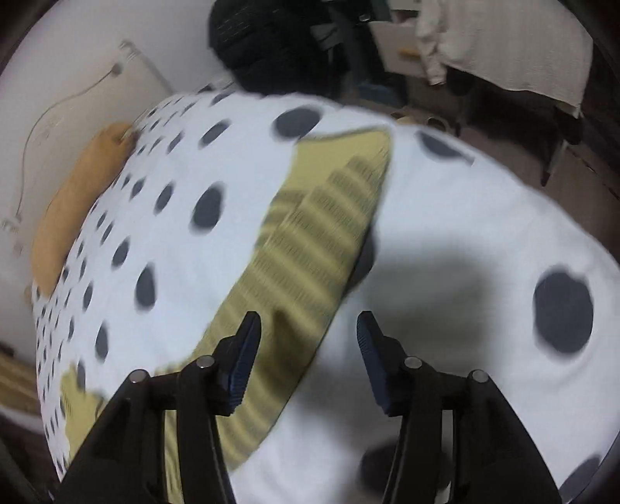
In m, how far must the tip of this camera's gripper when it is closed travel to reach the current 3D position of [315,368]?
0.047

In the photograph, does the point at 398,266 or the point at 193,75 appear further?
the point at 193,75

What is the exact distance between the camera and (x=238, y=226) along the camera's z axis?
0.246m

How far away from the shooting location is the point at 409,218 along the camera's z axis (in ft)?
0.551

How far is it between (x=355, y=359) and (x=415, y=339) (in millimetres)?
41

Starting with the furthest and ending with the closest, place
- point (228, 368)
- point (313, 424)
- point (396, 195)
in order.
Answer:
point (396, 195) > point (313, 424) > point (228, 368)

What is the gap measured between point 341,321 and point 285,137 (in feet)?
0.751

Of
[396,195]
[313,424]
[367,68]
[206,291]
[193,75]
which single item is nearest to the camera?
[313,424]

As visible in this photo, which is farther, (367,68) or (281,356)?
(367,68)

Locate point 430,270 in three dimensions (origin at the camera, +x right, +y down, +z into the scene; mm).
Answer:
(80, 10, 142)

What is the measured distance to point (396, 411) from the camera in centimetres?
6.4

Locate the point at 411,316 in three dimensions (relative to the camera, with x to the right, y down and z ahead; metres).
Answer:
(0.065, 0.038, 0.136)

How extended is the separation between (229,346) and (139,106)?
1.804 meters

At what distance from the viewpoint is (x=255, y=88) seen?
1.088 meters

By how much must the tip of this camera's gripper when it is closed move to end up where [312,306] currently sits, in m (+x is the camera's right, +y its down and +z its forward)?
(0.002, -0.003, 0.028)

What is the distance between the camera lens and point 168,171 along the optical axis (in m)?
0.416

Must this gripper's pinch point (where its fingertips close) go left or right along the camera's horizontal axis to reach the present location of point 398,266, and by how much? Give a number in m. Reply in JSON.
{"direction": "right", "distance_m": 0.060}

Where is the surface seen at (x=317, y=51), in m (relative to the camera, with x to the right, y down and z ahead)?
(0.052, -1.060, 0.905)

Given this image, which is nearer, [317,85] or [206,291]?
[206,291]

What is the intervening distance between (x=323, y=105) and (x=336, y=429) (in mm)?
349

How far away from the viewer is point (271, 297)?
0.169 metres

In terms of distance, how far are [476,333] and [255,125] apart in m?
0.370

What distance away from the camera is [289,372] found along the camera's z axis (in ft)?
0.493

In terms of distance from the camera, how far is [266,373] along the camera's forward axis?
15.4 centimetres

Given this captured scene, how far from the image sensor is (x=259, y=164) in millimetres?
273

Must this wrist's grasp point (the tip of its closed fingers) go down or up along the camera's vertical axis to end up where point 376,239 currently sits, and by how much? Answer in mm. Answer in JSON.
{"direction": "up", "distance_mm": 48}

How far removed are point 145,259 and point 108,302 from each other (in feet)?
0.416
